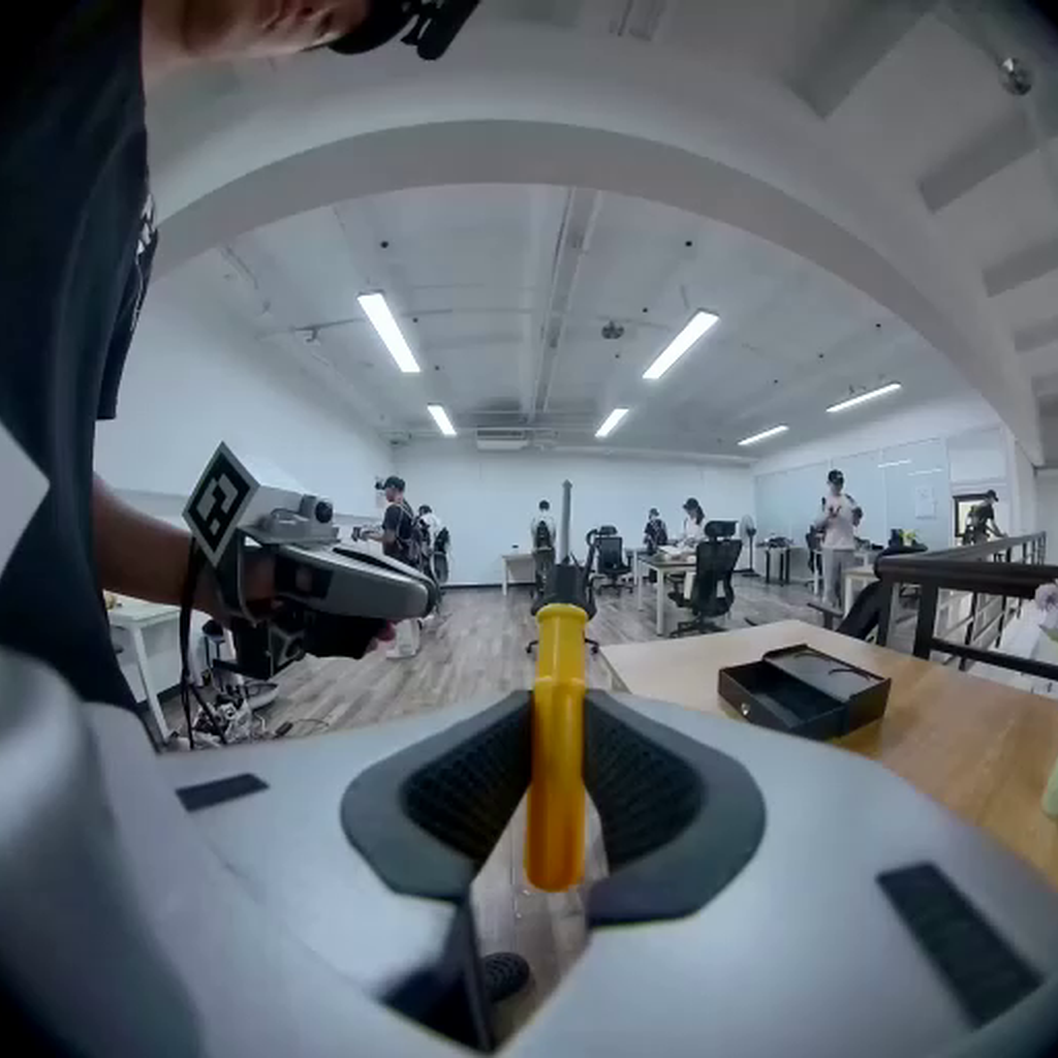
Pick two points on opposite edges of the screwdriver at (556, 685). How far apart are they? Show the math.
Actual span ~ 1.9 cm
Edges: (533, 684), (585, 687)
Span in pixels = sqrt((585 - 533)**2 + (687 - 684)**2) = 52 px
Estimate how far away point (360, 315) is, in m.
2.469
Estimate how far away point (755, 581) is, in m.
5.461
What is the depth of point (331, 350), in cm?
288.4
